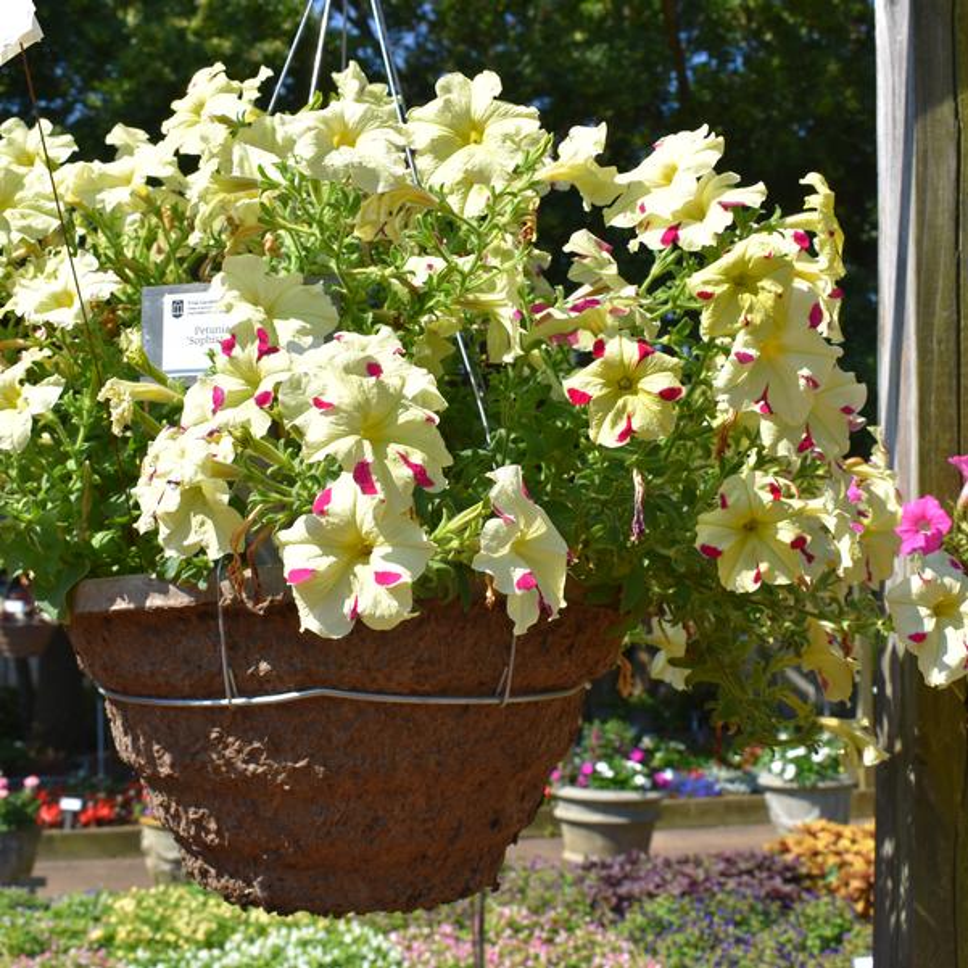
### With the gripper opened to 2cm, will the pink petunia flower located at [923, 525] fit between the fingers? Yes or no?
no

### Tell me how far into the scene the pink petunia flower located at [923, 525] sits, measured from the camera.
That's 154cm.

### Depth estimate for the plant label sign located at [181, 327], please.
That's 146cm.

### From where this photo was taken, how far away is the terracotta pot located at [335, 754]?
It's 139cm away.

